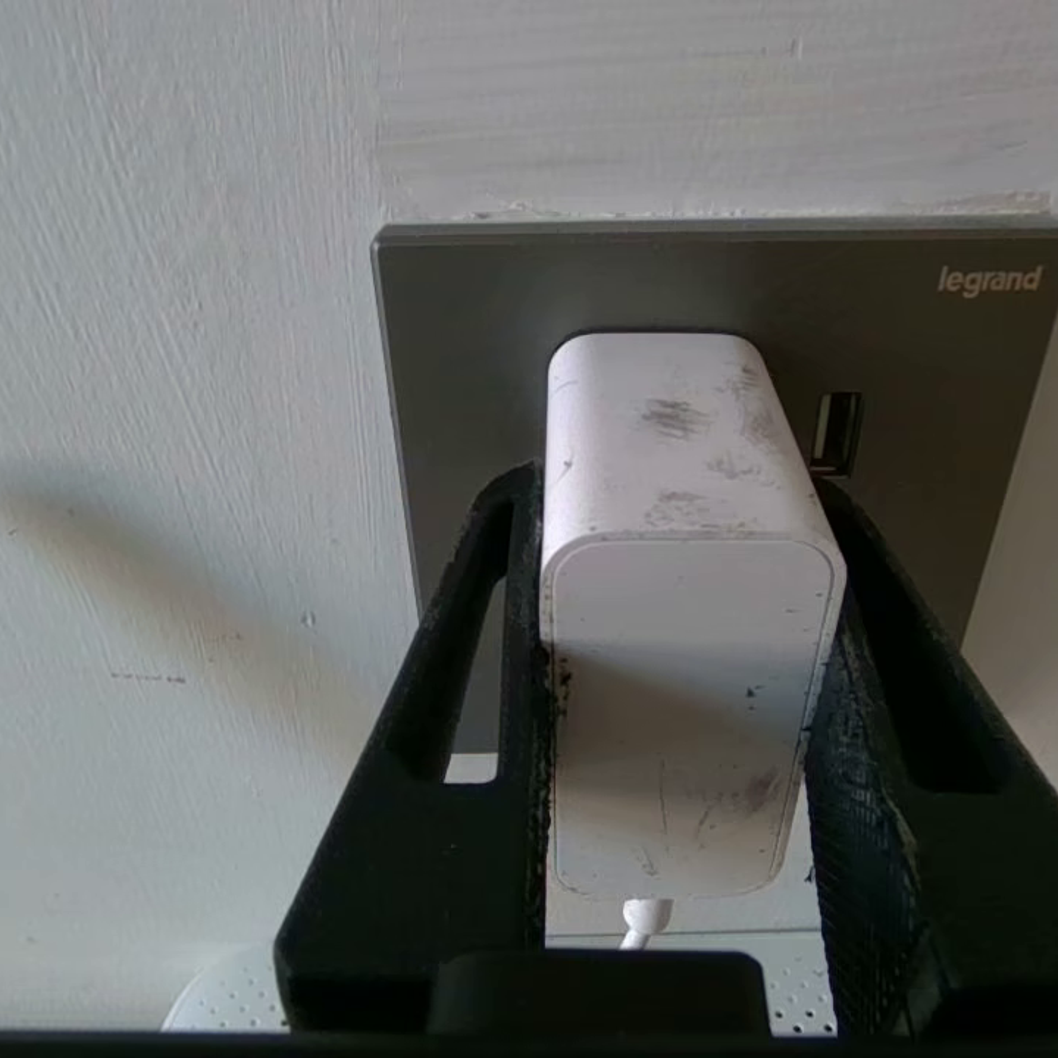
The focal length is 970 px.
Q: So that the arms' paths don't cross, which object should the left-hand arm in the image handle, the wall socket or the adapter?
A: The adapter
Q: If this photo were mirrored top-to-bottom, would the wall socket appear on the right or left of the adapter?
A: Right
